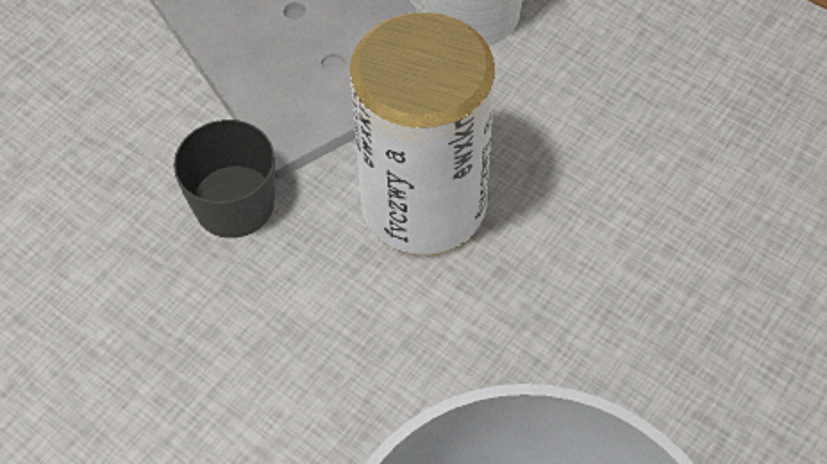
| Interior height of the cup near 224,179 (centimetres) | 3.7 cm |
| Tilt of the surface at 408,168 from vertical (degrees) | 0° |
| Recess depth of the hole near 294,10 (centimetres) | 0.6 cm |
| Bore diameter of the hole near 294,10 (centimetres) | 1.3 cm |
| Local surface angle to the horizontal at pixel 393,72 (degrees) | 0° |
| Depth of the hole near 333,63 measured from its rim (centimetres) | 0.3 cm |
